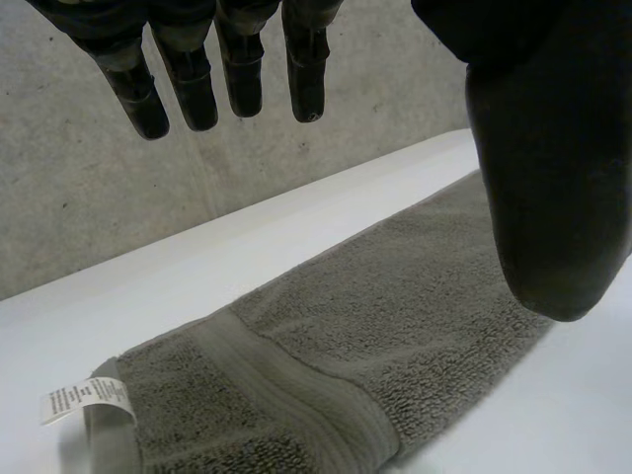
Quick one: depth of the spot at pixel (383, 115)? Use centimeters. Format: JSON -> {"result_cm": 86.6}
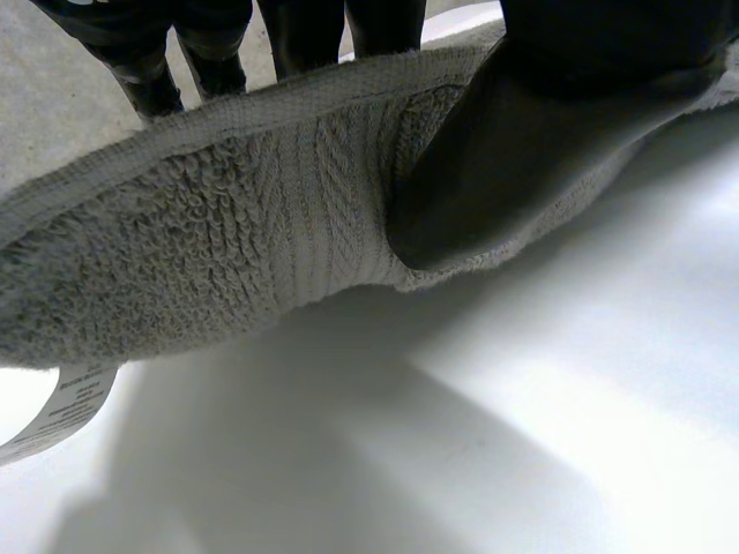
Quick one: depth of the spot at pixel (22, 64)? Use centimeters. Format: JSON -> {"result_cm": 54.7}
